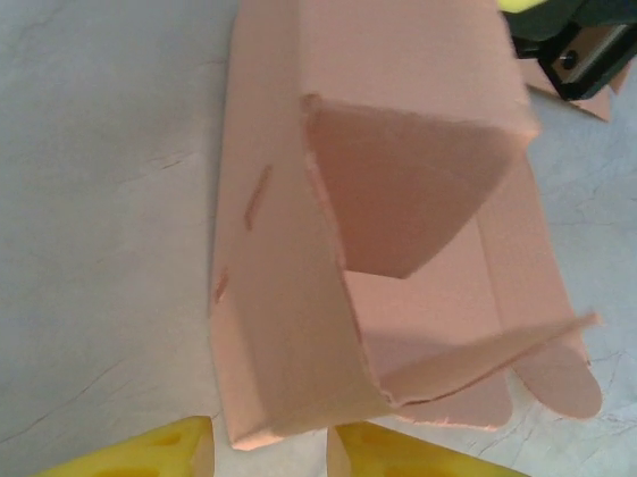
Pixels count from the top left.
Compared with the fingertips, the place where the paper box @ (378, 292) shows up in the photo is higher.
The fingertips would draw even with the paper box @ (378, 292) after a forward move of 10 cm.
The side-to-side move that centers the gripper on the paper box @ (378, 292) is 5 cm right.
